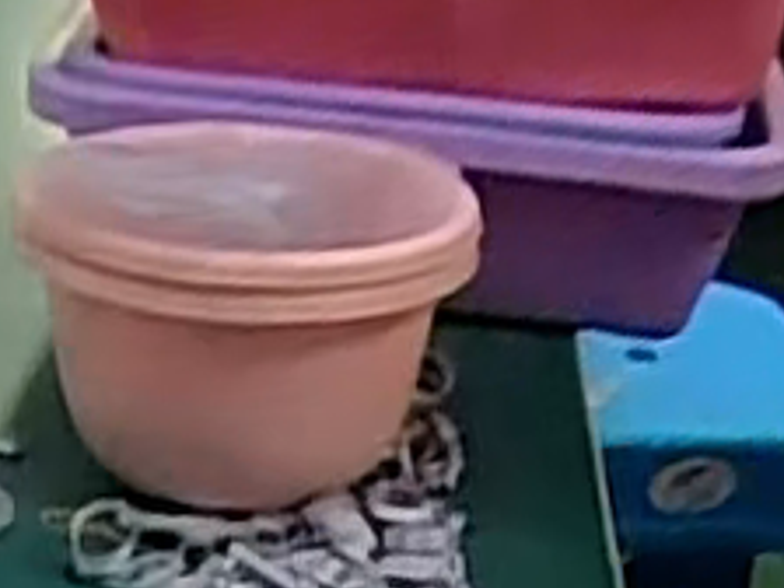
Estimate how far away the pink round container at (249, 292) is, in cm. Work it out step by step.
Endpoints: (16, 228), (485, 228)
Actual span: about 14.7 cm
Apparent span = 485 - 16 = 469 px
Focal length: about 2070 px
Distance from the camera = focal length * actual span / apparent span = 2070 * 14.7 / 469 = 64.9 cm
